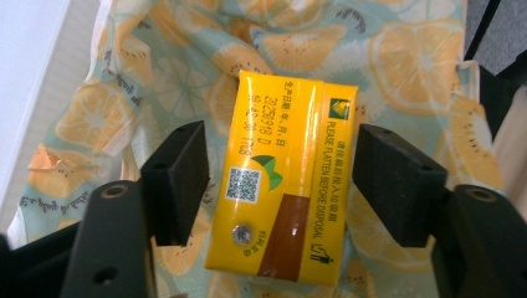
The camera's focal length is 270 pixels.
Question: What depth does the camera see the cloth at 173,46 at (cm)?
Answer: That's 14.4 cm.

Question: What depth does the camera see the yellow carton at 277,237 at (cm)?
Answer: That's 8.0 cm.

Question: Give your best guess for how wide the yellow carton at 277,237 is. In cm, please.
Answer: 3.8 cm, roughly.

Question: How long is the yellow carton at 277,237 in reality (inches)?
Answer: I make the yellow carton at 277,237 about 2.4 in.

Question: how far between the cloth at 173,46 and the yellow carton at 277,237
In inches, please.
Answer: ~4.6 in

